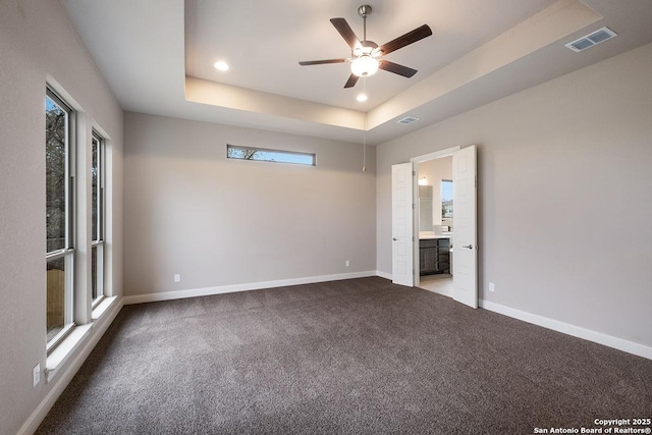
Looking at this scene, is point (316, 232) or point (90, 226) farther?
point (316, 232)

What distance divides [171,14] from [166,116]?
260 centimetres

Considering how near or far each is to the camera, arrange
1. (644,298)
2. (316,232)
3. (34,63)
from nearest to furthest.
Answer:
(34,63) < (644,298) < (316,232)

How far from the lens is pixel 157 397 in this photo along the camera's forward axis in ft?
6.81

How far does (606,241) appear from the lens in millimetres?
2928

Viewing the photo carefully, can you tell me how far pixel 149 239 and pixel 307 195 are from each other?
2.81 metres

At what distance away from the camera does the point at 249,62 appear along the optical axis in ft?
11.8

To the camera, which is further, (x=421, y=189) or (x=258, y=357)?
(x=421, y=189)

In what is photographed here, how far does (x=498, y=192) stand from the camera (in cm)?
392

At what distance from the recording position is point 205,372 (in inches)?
95.4

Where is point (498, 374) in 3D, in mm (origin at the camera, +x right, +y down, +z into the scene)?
(1483, 1347, 2373)

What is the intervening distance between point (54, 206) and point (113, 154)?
159 centimetres

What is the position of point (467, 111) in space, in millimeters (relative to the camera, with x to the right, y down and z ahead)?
(2202, -1653, 4312)

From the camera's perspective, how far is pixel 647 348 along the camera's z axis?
2.64 m

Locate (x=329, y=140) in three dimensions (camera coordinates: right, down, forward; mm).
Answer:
(75, -1632, 5824)

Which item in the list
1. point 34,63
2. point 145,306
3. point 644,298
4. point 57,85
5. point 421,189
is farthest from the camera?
point 421,189

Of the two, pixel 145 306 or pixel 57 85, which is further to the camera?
pixel 145 306

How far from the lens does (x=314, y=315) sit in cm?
383

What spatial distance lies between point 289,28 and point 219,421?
354 centimetres

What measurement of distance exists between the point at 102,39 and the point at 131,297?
3.49 metres

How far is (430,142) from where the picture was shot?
5.00 m

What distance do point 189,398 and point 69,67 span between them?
287cm

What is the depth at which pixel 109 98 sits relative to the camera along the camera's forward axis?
352cm
